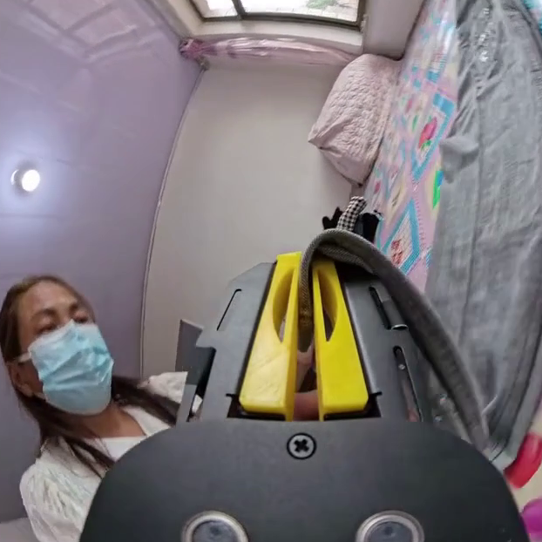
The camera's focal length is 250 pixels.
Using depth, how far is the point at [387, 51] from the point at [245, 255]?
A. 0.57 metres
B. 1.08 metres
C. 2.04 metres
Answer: C
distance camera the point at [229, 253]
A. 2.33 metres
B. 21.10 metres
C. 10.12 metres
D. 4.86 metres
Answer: A
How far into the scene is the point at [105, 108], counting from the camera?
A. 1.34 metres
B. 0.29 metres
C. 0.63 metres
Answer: A
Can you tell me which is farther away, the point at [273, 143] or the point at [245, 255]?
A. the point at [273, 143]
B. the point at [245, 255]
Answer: B
